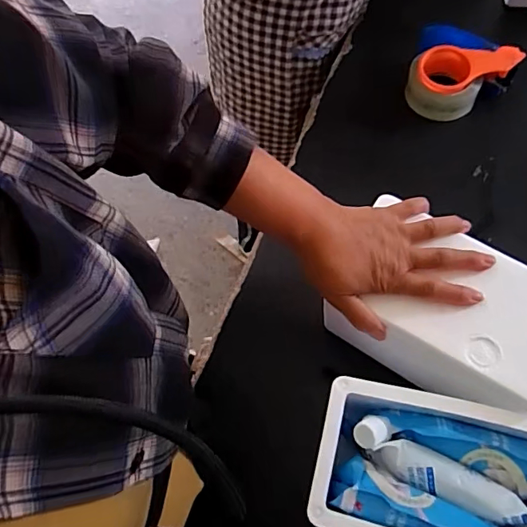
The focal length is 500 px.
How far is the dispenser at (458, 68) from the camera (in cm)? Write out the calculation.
Endpoints: (423, 30), (522, 62)
Physical size ~ 15.4 cm
Apparent size = sqrt((522 - 423)**2 + (62 - 30)**2) = 104 px
Distance from the camera = focal length * physical size / apparent size = 500 * 15.4 / 104 = 74.0 cm
